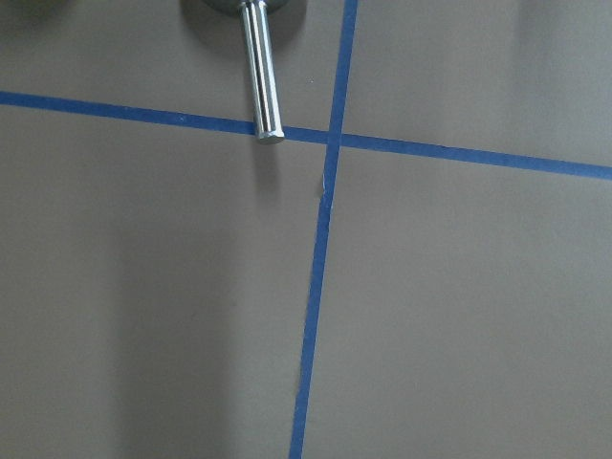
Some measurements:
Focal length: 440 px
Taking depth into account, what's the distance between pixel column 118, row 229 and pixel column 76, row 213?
3.3 cm.
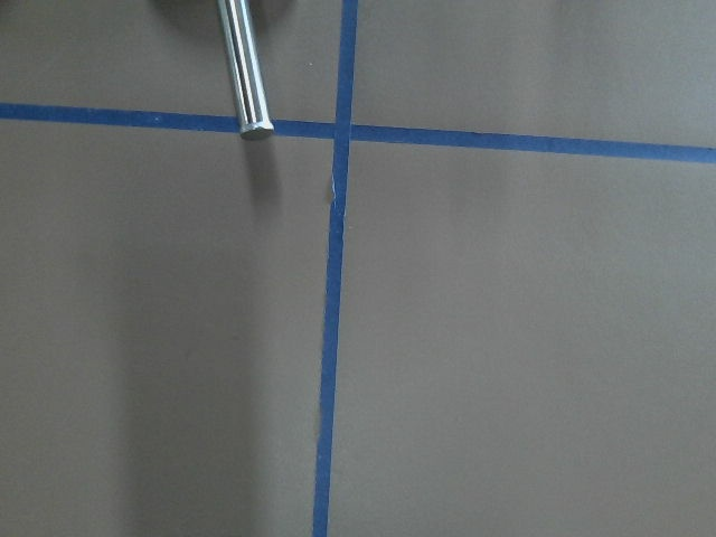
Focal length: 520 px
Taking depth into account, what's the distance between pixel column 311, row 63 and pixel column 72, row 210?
18.1 cm.
